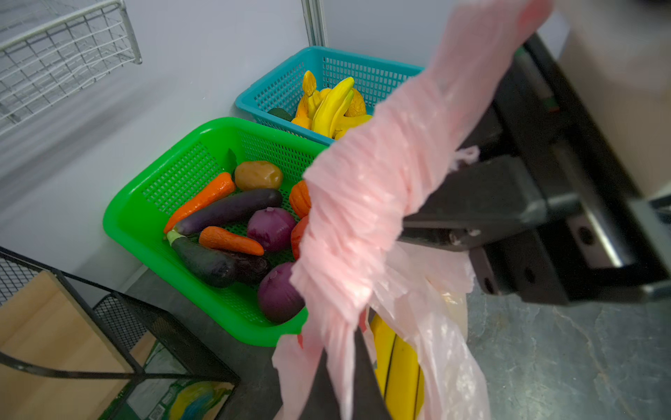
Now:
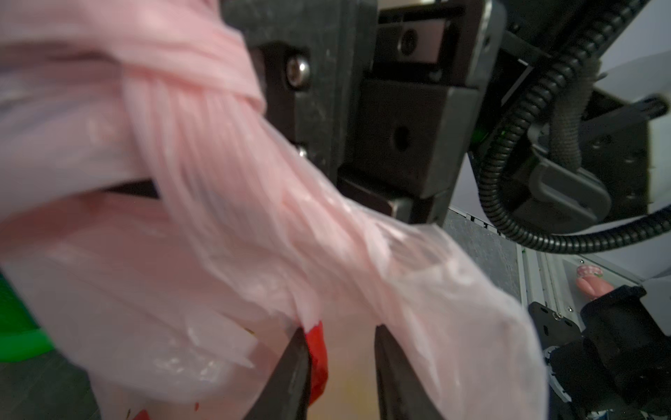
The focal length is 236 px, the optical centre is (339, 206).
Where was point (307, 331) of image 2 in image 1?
moved
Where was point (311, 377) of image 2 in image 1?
moved
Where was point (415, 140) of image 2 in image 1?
moved
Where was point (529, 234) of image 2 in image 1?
moved
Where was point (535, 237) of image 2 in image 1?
moved
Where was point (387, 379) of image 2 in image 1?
on the gripper
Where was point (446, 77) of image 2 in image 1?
moved
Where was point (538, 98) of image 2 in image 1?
moved
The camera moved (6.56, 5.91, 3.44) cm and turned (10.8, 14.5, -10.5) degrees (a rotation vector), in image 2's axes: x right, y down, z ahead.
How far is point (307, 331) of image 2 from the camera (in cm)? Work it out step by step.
Match in image 1: it moved, so can't triangulate
Depth by eye ≈ 8.4 cm
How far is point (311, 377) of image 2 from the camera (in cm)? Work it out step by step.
Match in image 1: it moved, so can't triangulate
Depth by eye ≈ 8.3 cm
